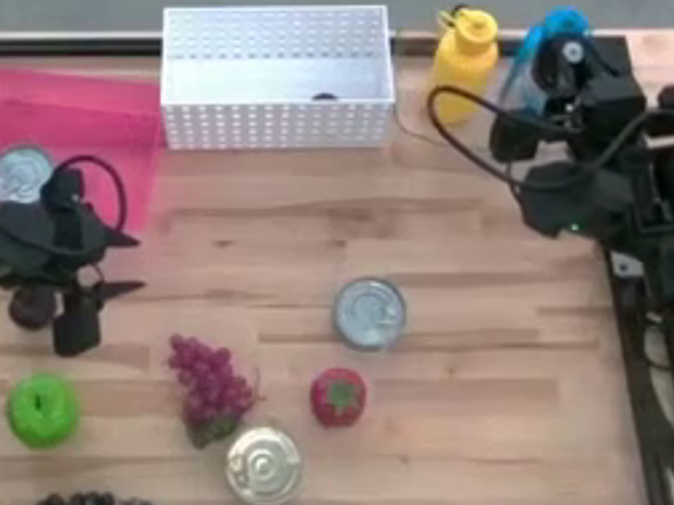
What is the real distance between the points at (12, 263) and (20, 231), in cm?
2.9
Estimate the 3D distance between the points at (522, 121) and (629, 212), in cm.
13.0
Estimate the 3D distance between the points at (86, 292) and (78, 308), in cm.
2.5
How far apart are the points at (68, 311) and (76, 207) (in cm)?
10.4
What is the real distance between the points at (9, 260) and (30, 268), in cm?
8.7
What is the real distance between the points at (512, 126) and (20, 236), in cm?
45.5
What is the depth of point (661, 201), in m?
0.710
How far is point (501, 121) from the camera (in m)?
0.791
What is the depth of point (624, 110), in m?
0.731
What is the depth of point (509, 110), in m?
0.795
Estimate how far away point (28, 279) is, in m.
0.821
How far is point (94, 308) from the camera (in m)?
0.831
